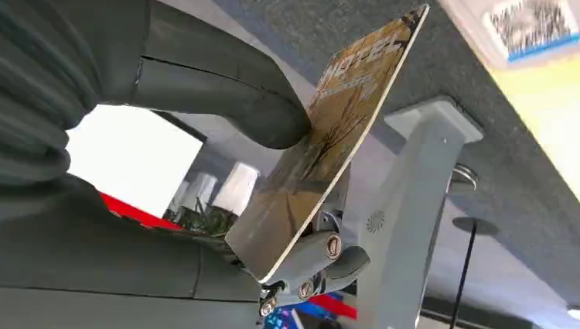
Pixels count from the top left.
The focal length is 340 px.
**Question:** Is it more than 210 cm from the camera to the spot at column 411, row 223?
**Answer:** No.

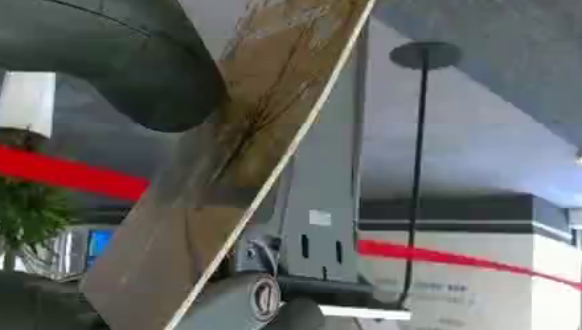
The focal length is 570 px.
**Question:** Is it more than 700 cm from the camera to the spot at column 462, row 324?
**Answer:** No.

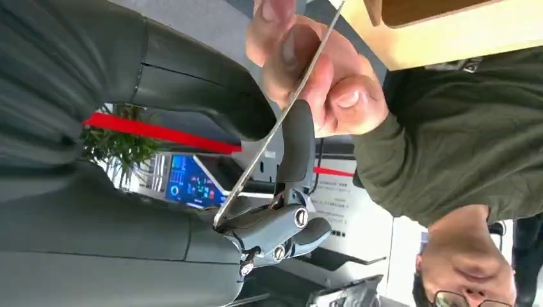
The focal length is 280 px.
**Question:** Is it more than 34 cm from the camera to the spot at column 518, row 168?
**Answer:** Yes.

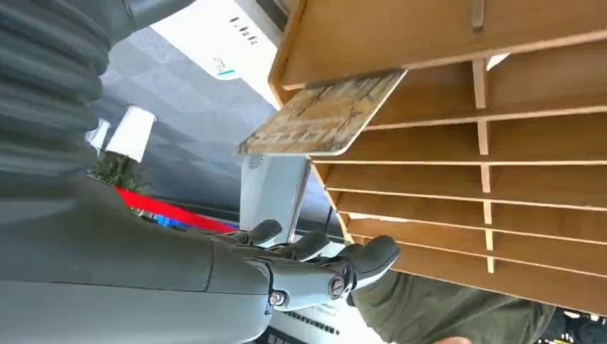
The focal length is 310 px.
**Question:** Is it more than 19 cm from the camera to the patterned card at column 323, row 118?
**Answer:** No.

